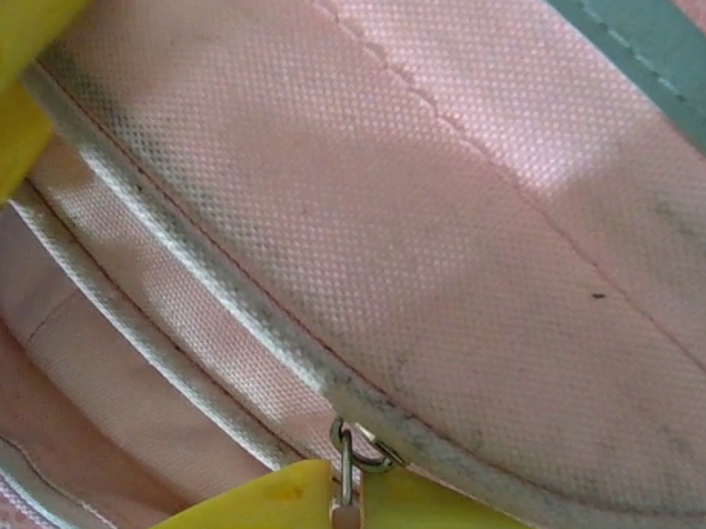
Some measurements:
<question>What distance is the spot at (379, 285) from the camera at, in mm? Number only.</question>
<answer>85</answer>
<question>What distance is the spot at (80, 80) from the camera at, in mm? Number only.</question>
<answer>95</answer>
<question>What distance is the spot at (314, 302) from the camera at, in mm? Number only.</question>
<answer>88</answer>
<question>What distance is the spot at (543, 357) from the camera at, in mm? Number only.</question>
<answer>85</answer>
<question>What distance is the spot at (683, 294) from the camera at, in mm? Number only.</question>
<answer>83</answer>
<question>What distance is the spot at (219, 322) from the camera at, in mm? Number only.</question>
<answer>110</answer>
